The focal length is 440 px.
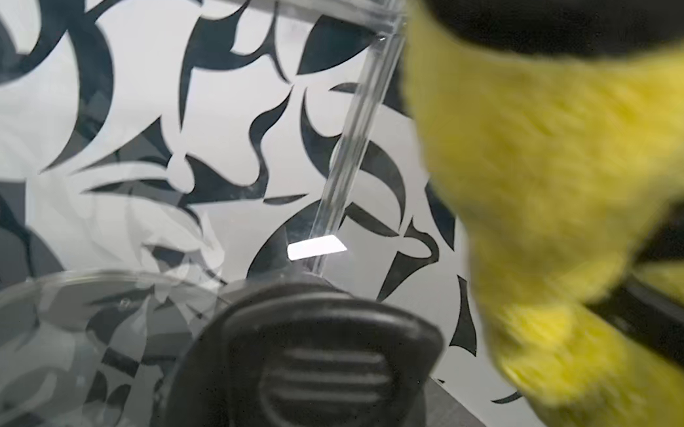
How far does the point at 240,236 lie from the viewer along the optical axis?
0.703 metres

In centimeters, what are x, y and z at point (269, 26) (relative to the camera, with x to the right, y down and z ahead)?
(-9.6, -22.4, 55.9)

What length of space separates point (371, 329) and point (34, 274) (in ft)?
1.700

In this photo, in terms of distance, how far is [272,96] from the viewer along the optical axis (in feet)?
2.041

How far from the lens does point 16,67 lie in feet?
1.196

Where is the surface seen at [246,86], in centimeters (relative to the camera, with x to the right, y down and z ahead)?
(-13.0, -15.9, 57.8)

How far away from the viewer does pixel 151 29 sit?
0.444 meters

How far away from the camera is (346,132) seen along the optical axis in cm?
78.1

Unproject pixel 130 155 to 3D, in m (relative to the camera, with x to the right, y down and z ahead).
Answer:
(-0.248, -0.063, 0.490)

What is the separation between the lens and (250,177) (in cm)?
66.4

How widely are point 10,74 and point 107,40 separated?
9.2 cm

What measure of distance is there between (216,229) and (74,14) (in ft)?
1.106

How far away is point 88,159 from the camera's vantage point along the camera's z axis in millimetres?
451

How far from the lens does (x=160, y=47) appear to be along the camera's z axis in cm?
46.1

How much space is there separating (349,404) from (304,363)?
1.1 centimetres

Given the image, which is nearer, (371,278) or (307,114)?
(307,114)

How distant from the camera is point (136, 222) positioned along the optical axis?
536 mm

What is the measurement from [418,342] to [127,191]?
513mm

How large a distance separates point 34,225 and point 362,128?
1.646 ft
